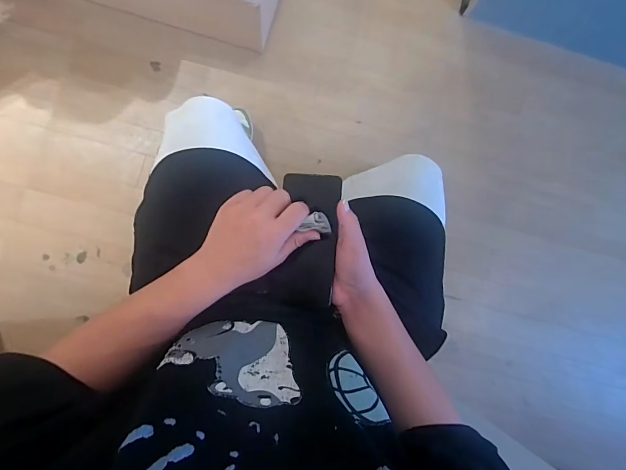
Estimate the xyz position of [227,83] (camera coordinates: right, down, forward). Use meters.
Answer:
(-0.292, -0.521, 1.266)

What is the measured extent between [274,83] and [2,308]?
108.5cm

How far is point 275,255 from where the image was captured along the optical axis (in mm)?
421

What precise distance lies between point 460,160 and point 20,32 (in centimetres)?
162.1

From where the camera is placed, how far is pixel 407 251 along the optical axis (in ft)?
1.942

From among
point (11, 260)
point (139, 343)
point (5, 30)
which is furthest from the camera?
point (5, 30)

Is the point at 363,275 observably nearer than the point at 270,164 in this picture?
Yes

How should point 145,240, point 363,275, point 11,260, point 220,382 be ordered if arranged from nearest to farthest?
point 220,382 → point 363,275 → point 145,240 → point 11,260

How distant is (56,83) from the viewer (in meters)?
1.236

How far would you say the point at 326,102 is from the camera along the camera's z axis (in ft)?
4.172

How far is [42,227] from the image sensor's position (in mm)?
1111

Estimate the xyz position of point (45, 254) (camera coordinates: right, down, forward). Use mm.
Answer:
(-811, 60, 1117)

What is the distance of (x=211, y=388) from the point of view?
324 mm

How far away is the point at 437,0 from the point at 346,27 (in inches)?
15.65

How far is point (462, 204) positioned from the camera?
1.522 m

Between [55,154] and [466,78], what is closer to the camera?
[55,154]

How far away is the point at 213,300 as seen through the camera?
411mm

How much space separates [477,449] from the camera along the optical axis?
42.3cm

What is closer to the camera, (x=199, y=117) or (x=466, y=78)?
(x=199, y=117)

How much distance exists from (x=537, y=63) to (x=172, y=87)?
114.8 cm

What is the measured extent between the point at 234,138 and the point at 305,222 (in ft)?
0.874

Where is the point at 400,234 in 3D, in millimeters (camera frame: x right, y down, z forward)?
(141, -1, 589)

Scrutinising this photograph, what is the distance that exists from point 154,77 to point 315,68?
0.537 meters
